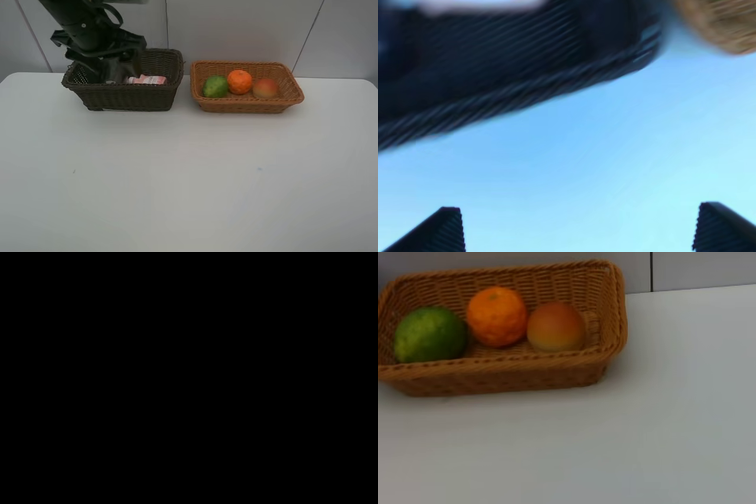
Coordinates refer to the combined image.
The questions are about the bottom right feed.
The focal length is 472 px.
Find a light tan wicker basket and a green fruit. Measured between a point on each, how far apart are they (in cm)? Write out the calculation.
Light tan wicker basket: pixel (496, 372), depth ≈ 49.5 cm
Green fruit: pixel (428, 334), depth ≈ 53.2 cm
Difference across the image ≈ 9.6 cm
Depth difference = 53.2 - 49.5 = 3.7 cm
Total distance = sqrt(difference across the image^2 + depth difference^2) = sqrt(9.6^2 + 3.7^2) = 10.3 cm
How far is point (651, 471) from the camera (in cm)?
46.6
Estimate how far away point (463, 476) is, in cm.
47.9
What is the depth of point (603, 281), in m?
0.618
